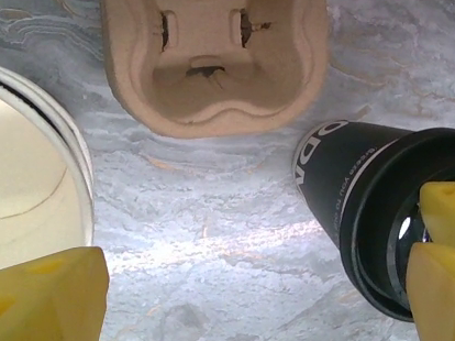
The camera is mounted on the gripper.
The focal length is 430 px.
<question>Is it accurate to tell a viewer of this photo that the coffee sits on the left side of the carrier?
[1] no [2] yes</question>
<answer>[1] no</answer>
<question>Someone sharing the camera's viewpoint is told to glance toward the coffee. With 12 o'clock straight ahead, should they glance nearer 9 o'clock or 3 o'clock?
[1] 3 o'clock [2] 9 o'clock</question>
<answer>[1] 3 o'clock</answer>
